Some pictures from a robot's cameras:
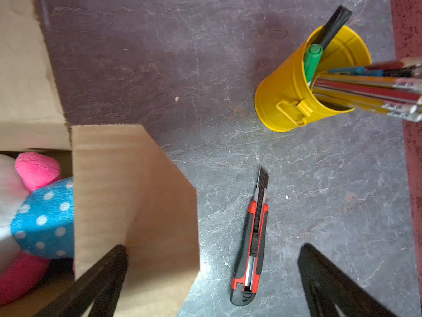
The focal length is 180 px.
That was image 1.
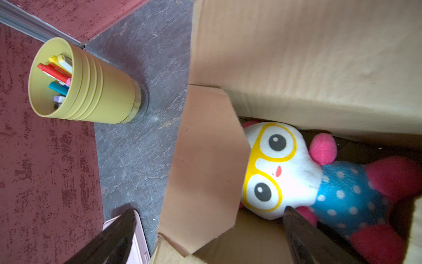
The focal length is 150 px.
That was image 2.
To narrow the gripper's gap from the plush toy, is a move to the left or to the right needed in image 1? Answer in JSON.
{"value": "left"}
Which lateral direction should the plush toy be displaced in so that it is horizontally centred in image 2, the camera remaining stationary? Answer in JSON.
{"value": "left"}
